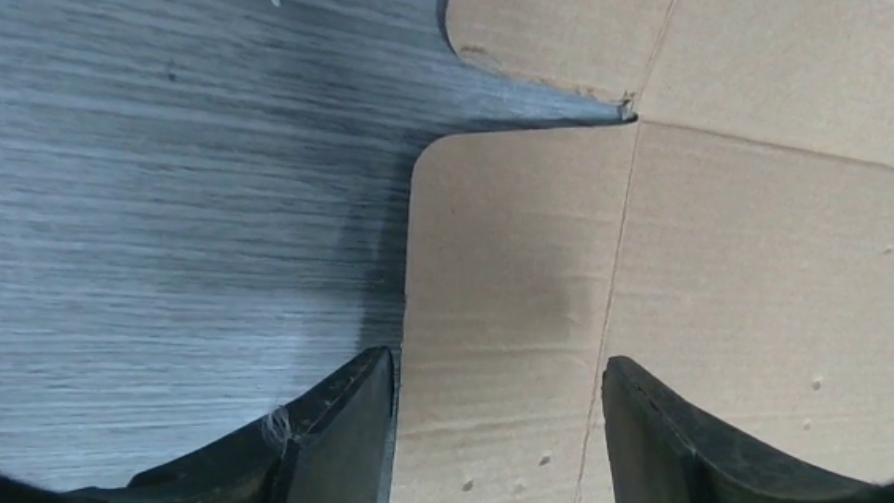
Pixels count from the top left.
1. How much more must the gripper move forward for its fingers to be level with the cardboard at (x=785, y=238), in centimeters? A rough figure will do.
~5 cm
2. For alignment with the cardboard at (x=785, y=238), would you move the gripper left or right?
Right
